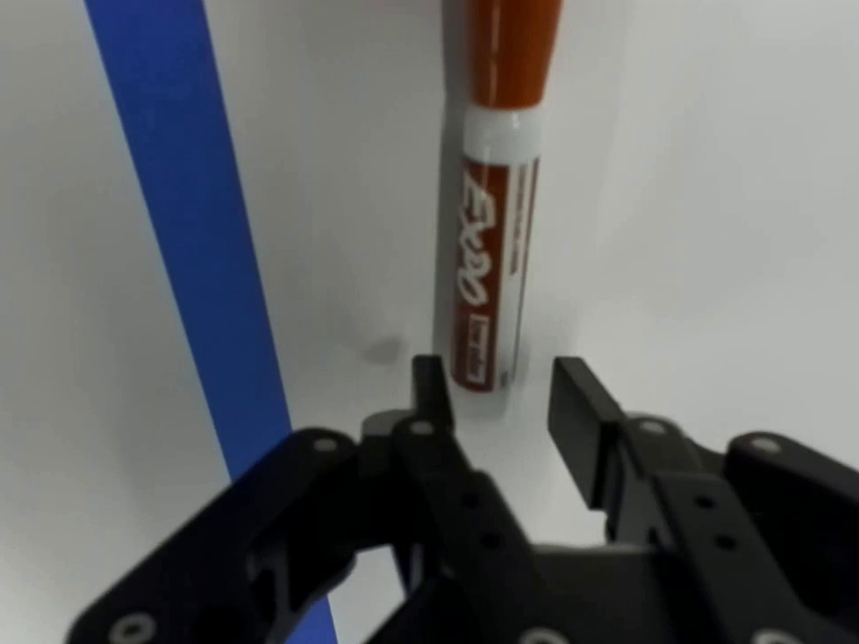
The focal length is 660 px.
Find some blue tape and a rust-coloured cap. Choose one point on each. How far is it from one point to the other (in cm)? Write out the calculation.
Blue tape: pixel (152, 32), depth: about 14.0 cm
Rust-coloured cap: pixel (510, 32), depth: about 13.0 cm
Gap in the image plane: about 7.4 cm
Depth gap = 14.0 - 13.0 = 1.0 cm
Total distance = sqrt(gap in the image plane^2 + depth gap^2) = sqrt(7.4^2 + 1.0^2) = 7.5 cm
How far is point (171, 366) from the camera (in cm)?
19.4
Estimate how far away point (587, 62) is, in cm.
14.5
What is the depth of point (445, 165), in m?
0.159
